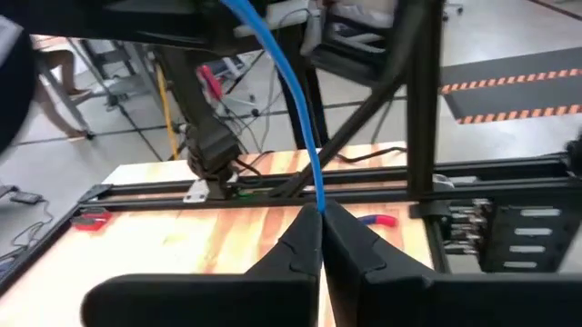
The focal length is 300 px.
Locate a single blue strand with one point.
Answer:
(300, 108)

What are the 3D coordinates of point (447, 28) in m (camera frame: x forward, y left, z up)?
(3.253, -1.722, 1.533)

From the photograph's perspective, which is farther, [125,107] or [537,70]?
[125,107]

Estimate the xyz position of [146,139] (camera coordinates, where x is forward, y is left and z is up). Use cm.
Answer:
(262.9, 131.2, 23.9)

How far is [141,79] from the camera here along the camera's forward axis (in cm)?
296.0

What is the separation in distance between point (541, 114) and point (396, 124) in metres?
0.810

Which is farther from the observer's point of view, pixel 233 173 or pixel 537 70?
pixel 537 70

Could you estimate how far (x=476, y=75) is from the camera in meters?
2.232

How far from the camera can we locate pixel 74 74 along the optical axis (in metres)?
2.751

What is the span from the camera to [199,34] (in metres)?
0.109

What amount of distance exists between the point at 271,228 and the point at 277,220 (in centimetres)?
1.9

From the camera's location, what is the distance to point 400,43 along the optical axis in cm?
10.1

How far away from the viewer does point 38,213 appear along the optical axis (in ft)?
6.762

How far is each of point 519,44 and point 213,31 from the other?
322.5 centimetres

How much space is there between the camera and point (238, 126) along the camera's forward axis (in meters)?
2.343

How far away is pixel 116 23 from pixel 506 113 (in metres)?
2.178

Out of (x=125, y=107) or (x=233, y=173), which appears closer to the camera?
(x=233, y=173)

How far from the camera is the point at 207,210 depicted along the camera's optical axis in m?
0.579
